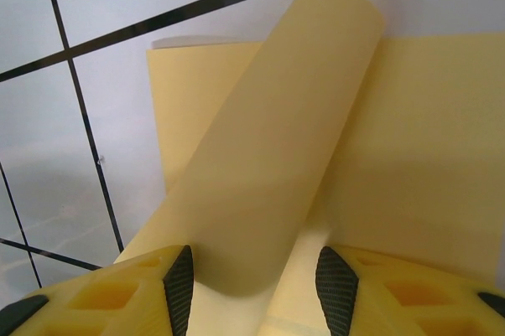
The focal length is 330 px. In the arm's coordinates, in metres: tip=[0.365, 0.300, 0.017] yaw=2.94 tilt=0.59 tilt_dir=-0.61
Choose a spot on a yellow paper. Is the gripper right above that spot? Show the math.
Yellow paper: pixel (239, 202)
Spot straight below the gripper: (262, 258)
Offset right in the image ≈ -0.006 m
Offset up in the image ≈ 0.016 m
Image right, in the arm's axes = (cos(yaw), sin(yaw)) = (cos(2.94), sin(2.94)) = (-0.980, 0.200)
Image up, in the arm's axes = (-sin(yaw), cos(yaw)) = (-0.200, -0.980)
Move = offset right × image right + offset up × image up = -0.006 × (-0.980, 0.200) + 0.016 × (-0.200, -0.980) = (0.003, -0.017) m
Target = tip + move = (0.365, 0.300) + (0.003, -0.017) = (0.368, 0.283) m
Distance to move = √(0.003² + (-0.017)²) = 0.017 m
Lined up (within 0.02 m)? 0.017 < 0.02, so yes
